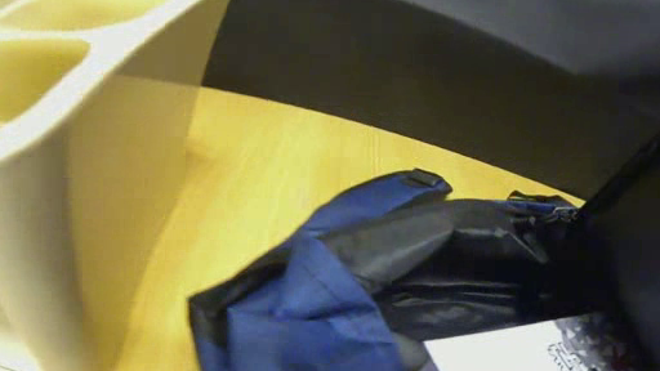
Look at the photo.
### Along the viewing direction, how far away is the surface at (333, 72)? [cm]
44.3 cm

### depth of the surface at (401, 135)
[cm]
47.6 cm

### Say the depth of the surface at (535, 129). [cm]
44.8 cm

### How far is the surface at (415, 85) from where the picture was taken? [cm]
44.1 cm

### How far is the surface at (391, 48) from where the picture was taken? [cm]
42.2 cm

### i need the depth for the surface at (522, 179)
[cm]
47.9 cm

